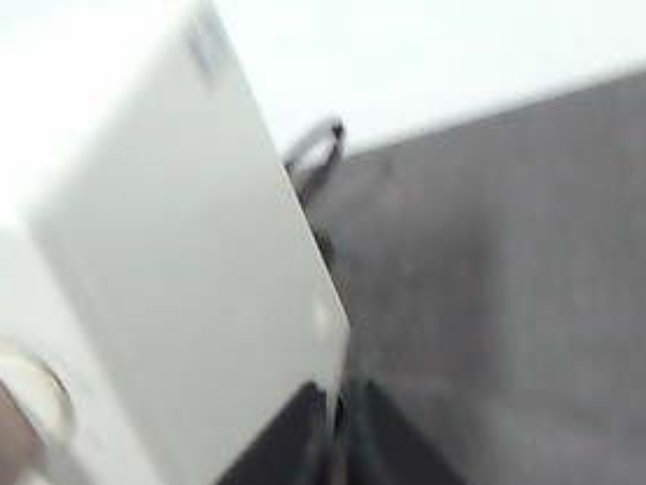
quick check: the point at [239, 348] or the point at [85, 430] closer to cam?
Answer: point at [85, 430]
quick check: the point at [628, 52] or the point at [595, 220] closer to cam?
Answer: point at [595, 220]
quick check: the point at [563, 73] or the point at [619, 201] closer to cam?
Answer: point at [619, 201]
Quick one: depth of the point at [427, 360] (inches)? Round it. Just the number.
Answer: 20
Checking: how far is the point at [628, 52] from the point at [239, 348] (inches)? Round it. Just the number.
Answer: 17
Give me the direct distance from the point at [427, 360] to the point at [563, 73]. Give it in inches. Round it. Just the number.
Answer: 11
